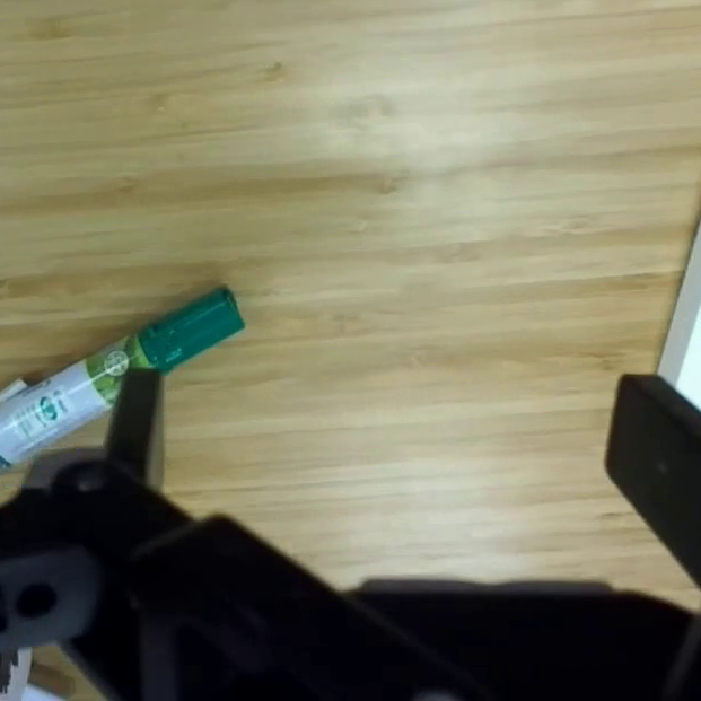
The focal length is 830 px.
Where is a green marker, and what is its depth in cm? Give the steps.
Location: (40, 411)
Edge pixels: (64, 369), (94, 417)
Size in pixels = √((94 − 64)² + (417 − 369)²) = 57 px
True size ≈ 2.0 cm
Distance from the camera = focal length × true size / size in pixels = 830 × 2.0 / 57 = 29.1 cm
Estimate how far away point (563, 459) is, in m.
0.33
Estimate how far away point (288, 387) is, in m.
0.31
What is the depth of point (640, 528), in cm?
33.5
